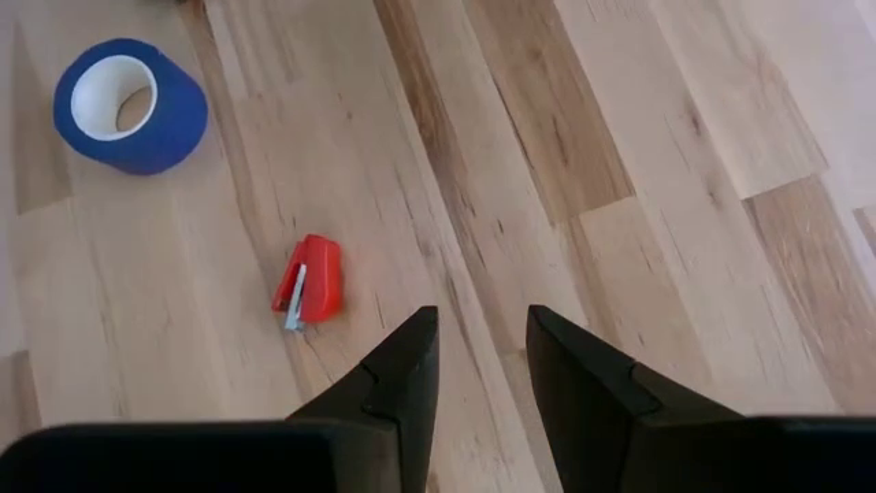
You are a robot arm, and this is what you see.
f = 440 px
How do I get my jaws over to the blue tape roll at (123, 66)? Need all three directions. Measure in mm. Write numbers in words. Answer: One hundred seventy-one millimetres to the left, sixty-three millimetres up and one hundred forty millimetres forward.
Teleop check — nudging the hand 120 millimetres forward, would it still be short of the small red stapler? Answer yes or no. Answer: No.
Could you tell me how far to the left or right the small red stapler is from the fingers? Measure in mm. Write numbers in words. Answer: Seventy-two millimetres to the left.
